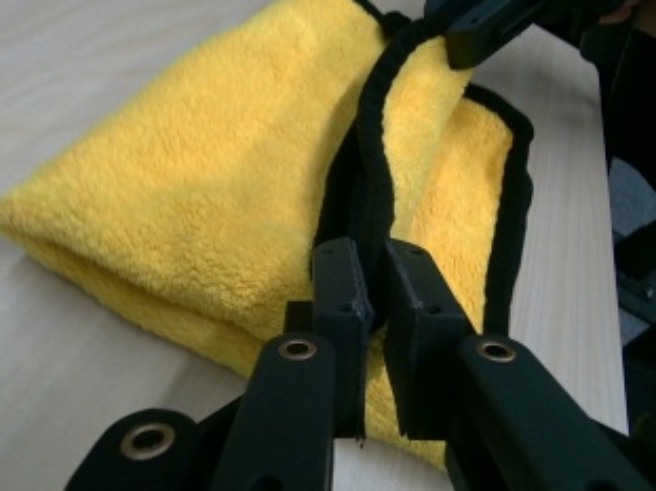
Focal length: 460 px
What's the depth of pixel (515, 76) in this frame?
12.1 inches
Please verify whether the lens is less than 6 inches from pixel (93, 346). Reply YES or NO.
YES
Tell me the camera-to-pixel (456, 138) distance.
8.9 inches
